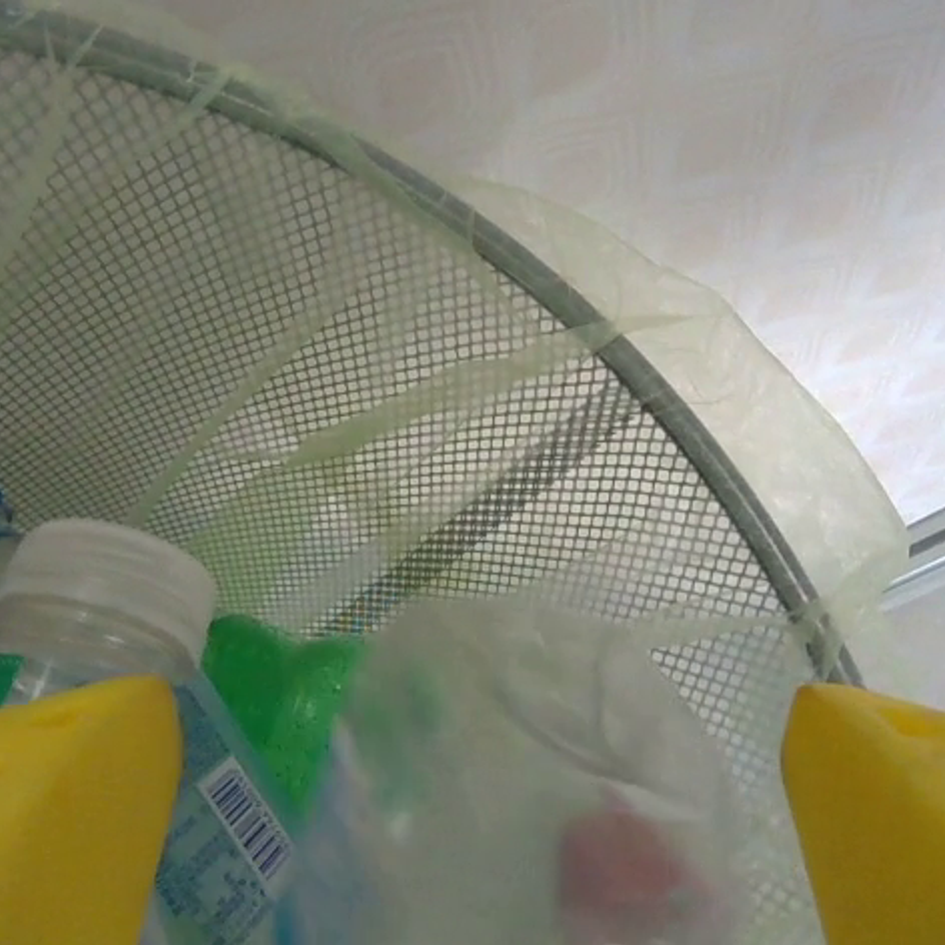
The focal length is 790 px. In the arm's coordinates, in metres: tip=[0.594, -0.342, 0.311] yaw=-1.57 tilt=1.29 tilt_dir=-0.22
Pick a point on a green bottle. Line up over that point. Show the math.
Green bottle: at (283, 685)
Going straight down, the gripper lands at: (178, 881)
Error right in the image ≈ 0.024 m
Error up in the image ≈ 0.058 m
Image right, in the arm's axes = (cos(yaw), sin(yaw)) = (cos(-1.57), sin(-1.57)) = (0.001, -1.000)
Image up, in the arm's axes = (-sin(yaw), cos(yaw)) = (1.000, 0.001)
Move = error right × image right + error up × image up = 0.024 × (0.001, -1.000) + 0.058 × (1.000, 0.001) = (0.058, -0.024) m
New position = tip + move = (0.594, -0.342) + (0.058, -0.024) = (0.652, -0.366) m
Distance to move = √(0.058² + (-0.024)²) = 0.063 m
Lined up before moving (within 0.02 m)? 0.063 ≥ 0.02, so no
